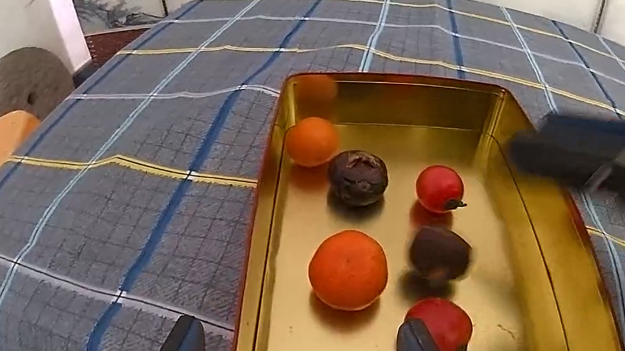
Prompt: If you scanned the image starting at its right edge, which would you reach last, the dark brown fruit seen at (357, 176) or the red tomato seen at (451, 328)?
Response: the dark brown fruit

Prompt: Coming at the dark brown fruit seen at (357, 176) from the side opposite the red tomato seen at (451, 328): is that the left or right in the camera image?
Response: left

